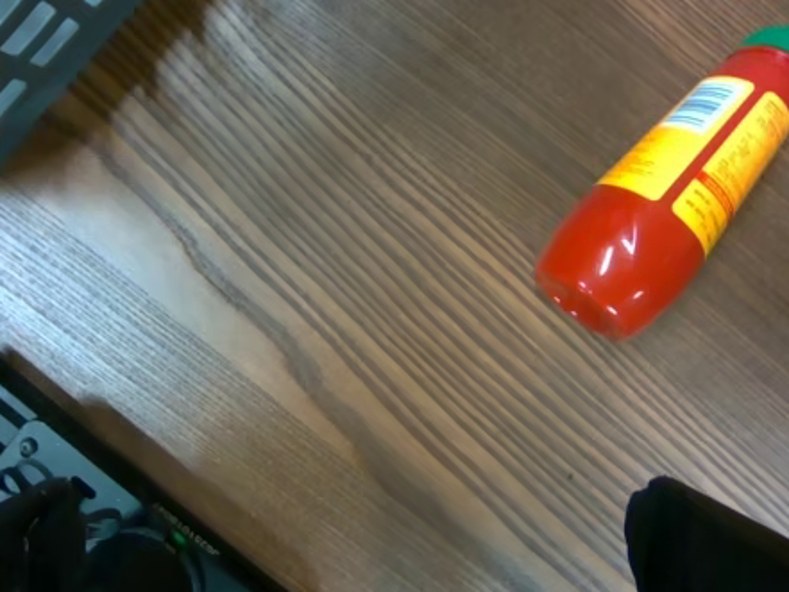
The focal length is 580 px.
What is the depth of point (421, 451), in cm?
32.1
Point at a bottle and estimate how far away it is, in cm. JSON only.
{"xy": [639, 233], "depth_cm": 25.0}
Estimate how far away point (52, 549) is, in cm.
8.8
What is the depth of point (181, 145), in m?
0.31
